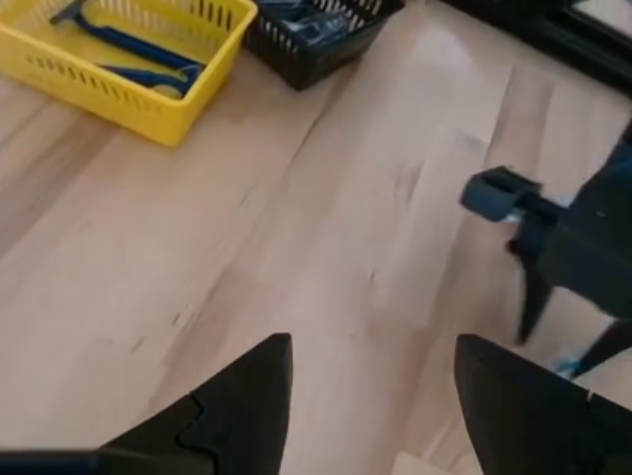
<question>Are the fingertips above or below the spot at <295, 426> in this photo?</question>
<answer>Above.</answer>
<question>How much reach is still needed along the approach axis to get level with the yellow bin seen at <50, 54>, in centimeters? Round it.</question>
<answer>21 cm.</answer>
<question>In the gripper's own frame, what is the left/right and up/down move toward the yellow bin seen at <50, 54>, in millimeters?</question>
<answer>173 mm to the left; 80 mm up.</answer>
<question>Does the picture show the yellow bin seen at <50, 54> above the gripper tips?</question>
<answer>Yes.</answer>
